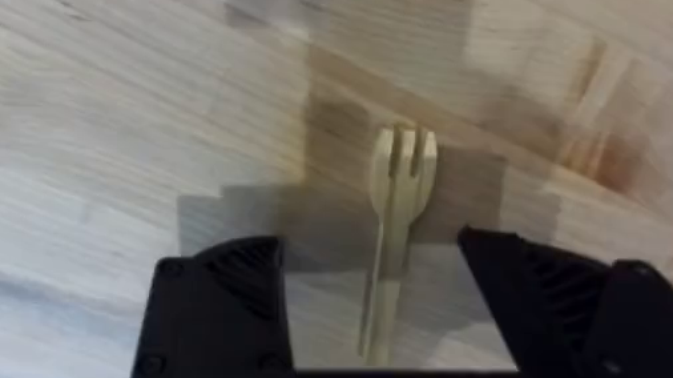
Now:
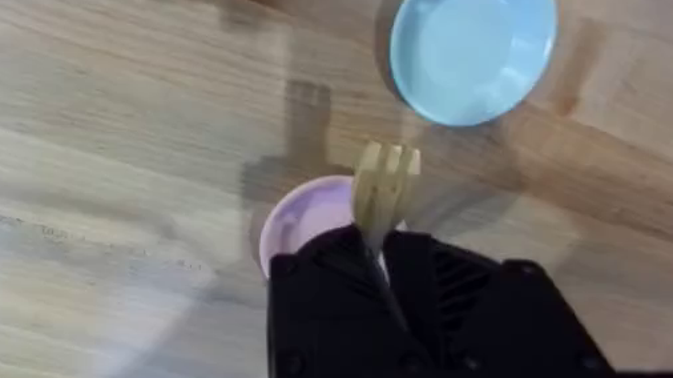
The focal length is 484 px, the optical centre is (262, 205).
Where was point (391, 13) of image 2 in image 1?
out of view
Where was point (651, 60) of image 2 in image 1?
out of view
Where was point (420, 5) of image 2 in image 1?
out of view
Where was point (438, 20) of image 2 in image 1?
out of view
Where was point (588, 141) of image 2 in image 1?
out of view
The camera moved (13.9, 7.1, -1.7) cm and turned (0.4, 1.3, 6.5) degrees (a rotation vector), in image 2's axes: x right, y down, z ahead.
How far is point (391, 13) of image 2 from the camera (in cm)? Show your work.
Match in image 1: out of view, so can't triangulate
Depth by eye ≈ 23.0 cm
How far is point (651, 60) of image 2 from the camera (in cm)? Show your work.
Match in image 1: out of view, so can't triangulate
Depth by eye ≈ 25.1 cm
